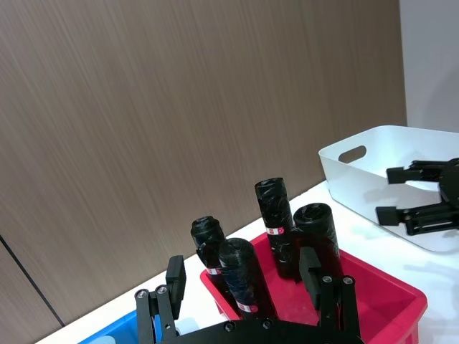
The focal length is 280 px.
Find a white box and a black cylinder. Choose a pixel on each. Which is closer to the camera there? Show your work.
White box: at (357, 183), depth ≈ 51.5 cm
Black cylinder: at (242, 274), depth ≈ 29.8 cm
Compare the depths: 29.8 < 51.5
Answer: black cylinder
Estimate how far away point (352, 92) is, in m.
0.733
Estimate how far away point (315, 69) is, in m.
0.666
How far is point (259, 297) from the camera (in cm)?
31.2
